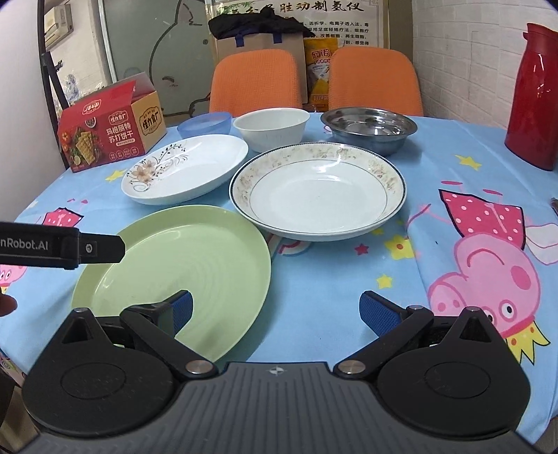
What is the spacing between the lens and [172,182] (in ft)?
1.099

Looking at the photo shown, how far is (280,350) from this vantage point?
6.03 inches

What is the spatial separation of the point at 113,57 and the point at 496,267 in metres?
2.046

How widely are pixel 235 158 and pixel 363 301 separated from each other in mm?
273

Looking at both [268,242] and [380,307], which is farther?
[268,242]

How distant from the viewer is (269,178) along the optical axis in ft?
0.976

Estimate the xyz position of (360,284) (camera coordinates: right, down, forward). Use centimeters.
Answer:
(6.2, 4.2, 18.6)

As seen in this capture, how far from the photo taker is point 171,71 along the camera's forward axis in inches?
51.13

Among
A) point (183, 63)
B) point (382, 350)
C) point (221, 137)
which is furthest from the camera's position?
point (183, 63)

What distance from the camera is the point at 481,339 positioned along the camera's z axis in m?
0.061

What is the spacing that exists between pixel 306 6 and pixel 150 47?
955 mm

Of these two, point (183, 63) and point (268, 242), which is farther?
point (183, 63)

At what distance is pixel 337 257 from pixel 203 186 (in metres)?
0.155

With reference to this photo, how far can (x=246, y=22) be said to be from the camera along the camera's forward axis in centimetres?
93.2

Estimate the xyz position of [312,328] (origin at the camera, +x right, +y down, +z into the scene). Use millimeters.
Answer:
(23, 66, 163)

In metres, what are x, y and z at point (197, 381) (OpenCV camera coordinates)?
(-0.018, 0.035, 0.050)

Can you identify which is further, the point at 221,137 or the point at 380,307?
the point at 221,137

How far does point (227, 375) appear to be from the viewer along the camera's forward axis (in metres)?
0.052

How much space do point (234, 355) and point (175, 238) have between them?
138 mm

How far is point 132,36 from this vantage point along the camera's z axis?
3.672 feet

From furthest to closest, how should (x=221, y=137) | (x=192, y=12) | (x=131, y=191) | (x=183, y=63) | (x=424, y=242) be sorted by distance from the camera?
(x=183, y=63)
(x=192, y=12)
(x=221, y=137)
(x=131, y=191)
(x=424, y=242)

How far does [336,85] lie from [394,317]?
0.945 m

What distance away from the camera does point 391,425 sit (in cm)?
3.6
